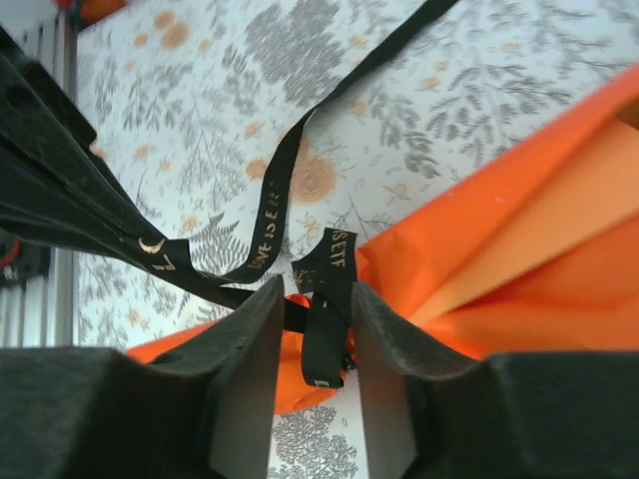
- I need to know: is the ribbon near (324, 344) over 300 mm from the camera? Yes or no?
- No.
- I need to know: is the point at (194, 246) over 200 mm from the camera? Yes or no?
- Yes.
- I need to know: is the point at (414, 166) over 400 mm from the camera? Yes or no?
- No.
